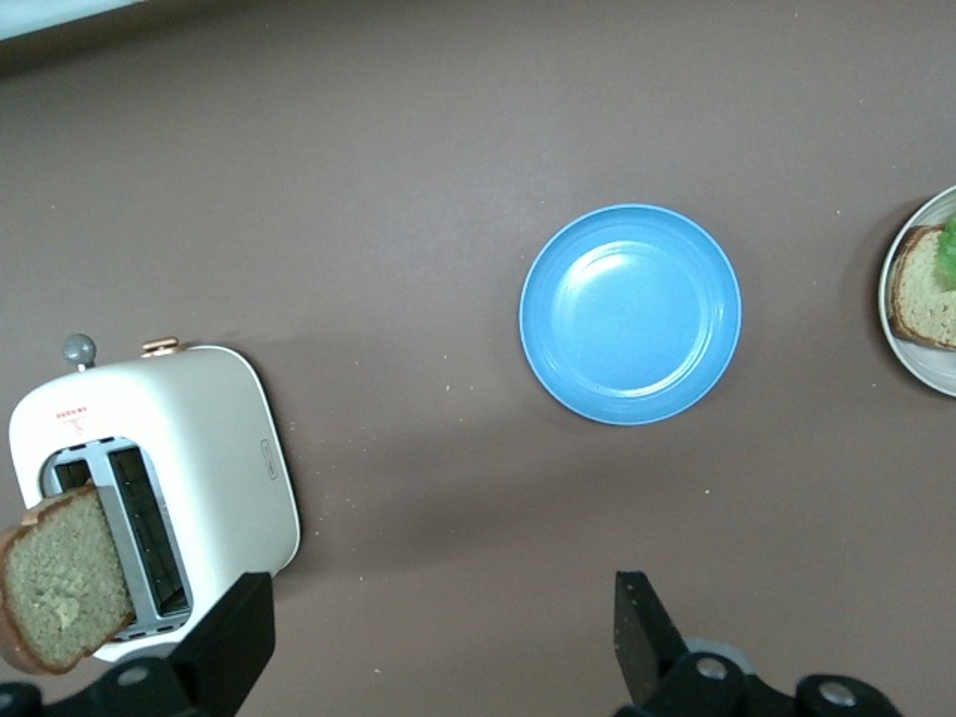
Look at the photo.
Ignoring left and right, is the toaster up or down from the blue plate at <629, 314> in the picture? Down.
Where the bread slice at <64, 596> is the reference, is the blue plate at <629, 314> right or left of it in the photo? Right.
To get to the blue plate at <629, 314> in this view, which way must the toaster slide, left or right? Right.
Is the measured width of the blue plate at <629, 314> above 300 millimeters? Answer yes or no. No.
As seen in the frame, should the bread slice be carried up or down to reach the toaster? Up.
